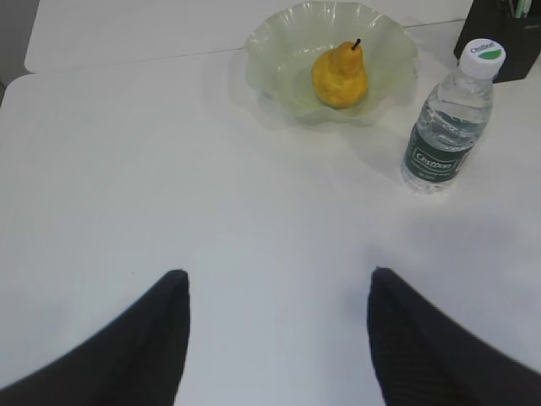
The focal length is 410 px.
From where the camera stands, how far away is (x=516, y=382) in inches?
2.63

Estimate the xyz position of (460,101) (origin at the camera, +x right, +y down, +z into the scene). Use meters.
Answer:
(0.166, -0.076, 0.366)

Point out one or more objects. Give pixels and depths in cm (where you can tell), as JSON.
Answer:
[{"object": "plate", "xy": [280, 50], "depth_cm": 57.4}, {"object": "pear", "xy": [340, 74], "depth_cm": 49.6}, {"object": "pen holder", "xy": [507, 50]}]

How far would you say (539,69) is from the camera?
1.852 feet

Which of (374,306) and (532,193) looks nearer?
(374,306)

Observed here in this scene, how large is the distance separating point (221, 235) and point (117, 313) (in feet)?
0.413

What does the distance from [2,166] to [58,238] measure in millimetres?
140

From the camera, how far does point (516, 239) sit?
433 mm

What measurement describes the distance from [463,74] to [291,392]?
30.8cm

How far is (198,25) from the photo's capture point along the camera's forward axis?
2.129 ft

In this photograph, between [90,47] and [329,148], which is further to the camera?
[90,47]

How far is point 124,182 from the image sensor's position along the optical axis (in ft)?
1.623

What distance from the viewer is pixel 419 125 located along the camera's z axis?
1.344 feet

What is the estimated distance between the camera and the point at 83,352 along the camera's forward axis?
0.256ft

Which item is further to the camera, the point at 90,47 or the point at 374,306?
the point at 90,47

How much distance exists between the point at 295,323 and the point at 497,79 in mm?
412

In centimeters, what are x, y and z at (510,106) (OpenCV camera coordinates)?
(30.4, -10.4, 53.1)

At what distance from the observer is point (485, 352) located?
0.078 meters
